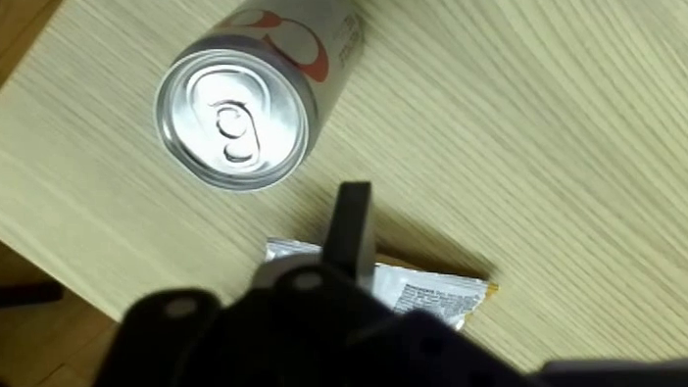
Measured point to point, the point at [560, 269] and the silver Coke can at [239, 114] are 21 centimetres apart.
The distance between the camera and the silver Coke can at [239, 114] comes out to 25 centimetres.
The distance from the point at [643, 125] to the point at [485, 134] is 8 centimetres.
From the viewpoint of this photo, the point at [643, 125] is 33 centimetres away.
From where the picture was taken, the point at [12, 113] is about 39 centimetres away.
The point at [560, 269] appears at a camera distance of 38 centimetres.
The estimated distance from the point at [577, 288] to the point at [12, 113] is 31 centimetres.
